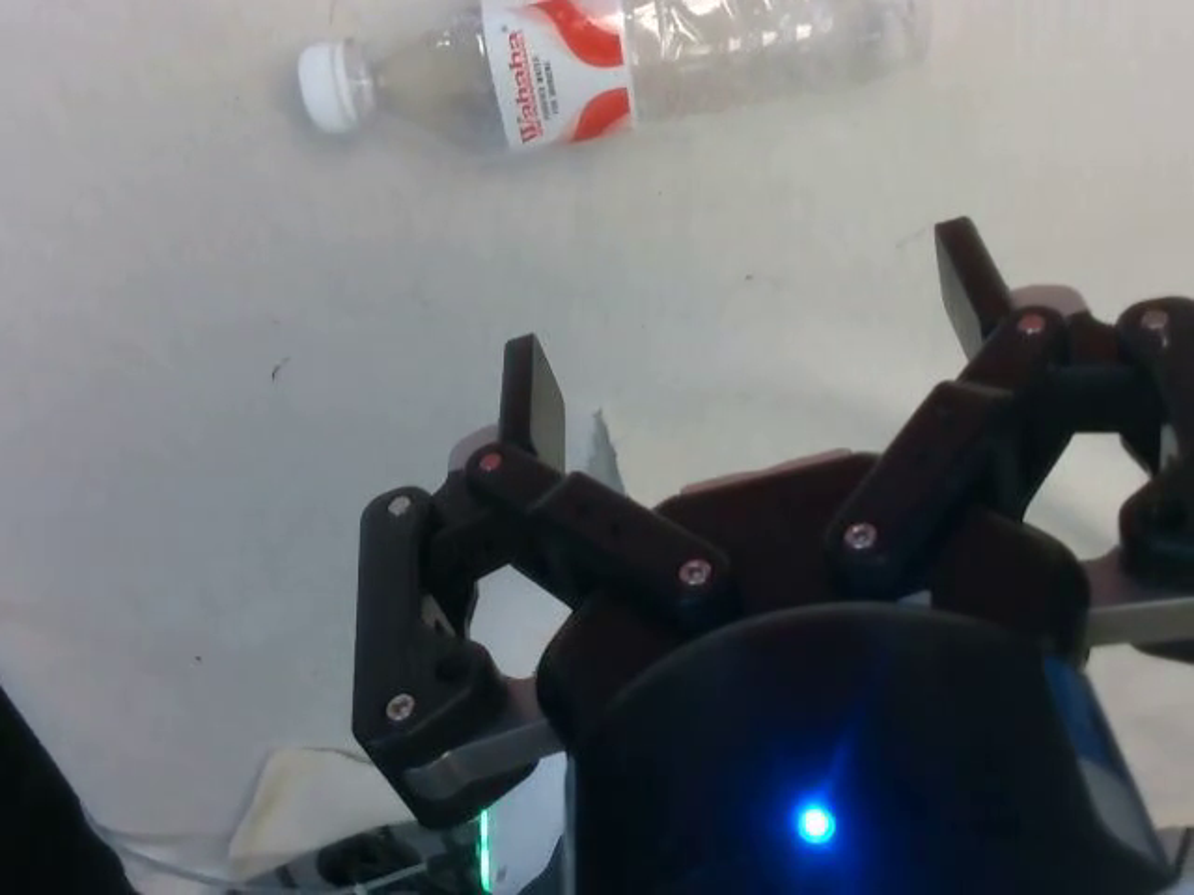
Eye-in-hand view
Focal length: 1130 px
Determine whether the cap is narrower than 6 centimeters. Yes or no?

yes

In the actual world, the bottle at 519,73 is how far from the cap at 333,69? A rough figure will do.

That's roughly 7 centimeters.

